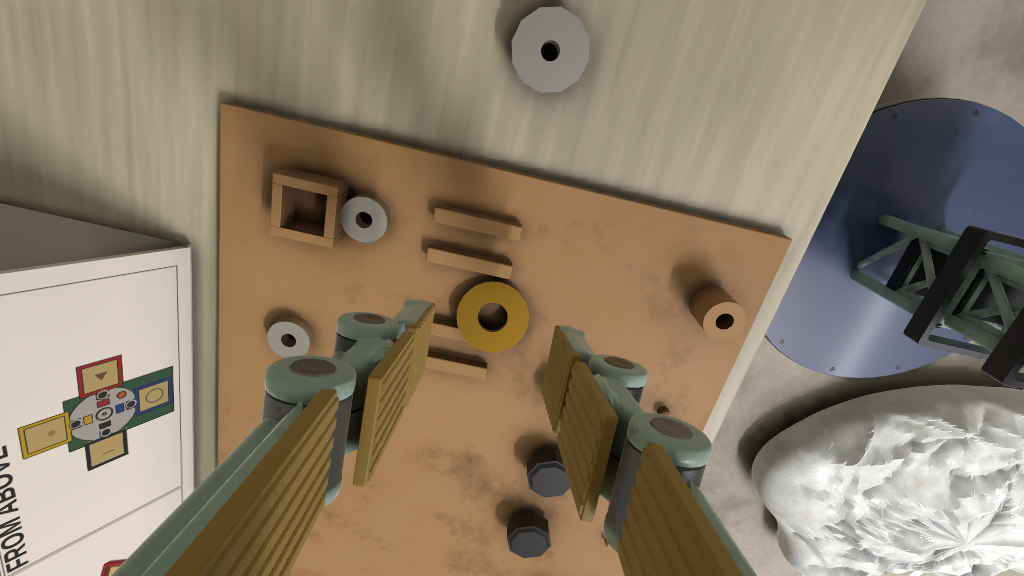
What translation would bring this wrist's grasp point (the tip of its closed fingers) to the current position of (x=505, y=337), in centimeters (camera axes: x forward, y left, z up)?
(7.7, -0.6, 0.4)

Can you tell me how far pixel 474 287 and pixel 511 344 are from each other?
0.038 m

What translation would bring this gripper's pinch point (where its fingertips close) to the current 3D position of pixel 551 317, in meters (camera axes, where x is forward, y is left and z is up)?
(0.084, -0.032, 0.015)

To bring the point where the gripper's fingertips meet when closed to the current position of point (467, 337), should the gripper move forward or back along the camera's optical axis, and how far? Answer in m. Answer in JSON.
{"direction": "forward", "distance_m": 0.076}

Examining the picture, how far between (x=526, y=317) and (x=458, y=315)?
38 mm

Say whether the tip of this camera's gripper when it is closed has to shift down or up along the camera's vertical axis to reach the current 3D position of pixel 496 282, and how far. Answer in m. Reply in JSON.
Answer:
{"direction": "up", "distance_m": 0.034}

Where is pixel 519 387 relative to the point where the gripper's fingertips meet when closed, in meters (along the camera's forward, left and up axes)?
(0.102, -0.014, -0.029)

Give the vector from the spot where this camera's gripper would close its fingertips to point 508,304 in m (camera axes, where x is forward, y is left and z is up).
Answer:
(0.074, -0.007, 0.022)

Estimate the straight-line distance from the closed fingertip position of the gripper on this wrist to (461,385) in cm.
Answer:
10.8

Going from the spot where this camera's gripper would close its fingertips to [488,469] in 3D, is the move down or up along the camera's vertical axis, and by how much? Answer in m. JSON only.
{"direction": "down", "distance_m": 0.088}

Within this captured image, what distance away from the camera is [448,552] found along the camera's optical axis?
35.3 cm

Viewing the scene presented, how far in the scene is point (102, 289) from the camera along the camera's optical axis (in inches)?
9.55

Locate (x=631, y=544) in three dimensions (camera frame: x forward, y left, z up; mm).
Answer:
(116, -28, -60)

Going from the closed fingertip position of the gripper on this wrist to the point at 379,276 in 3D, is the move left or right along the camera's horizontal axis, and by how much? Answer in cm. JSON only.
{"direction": "left", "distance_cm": 6.4}

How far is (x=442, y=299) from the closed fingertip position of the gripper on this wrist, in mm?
90

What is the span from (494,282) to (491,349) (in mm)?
38

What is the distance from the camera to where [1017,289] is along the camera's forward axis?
2.123 ft

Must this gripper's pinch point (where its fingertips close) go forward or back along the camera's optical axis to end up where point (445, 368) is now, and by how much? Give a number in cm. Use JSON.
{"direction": "forward", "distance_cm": 9.0}

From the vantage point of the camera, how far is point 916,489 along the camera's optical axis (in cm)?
110.8

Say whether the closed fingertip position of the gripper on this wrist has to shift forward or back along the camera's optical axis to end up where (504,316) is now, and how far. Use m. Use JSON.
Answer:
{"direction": "forward", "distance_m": 0.084}
